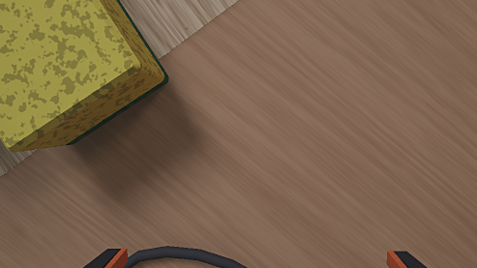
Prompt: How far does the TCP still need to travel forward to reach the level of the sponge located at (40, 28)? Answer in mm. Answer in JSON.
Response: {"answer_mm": 5}

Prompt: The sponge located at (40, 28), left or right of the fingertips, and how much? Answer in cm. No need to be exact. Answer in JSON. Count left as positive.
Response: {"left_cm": 7}

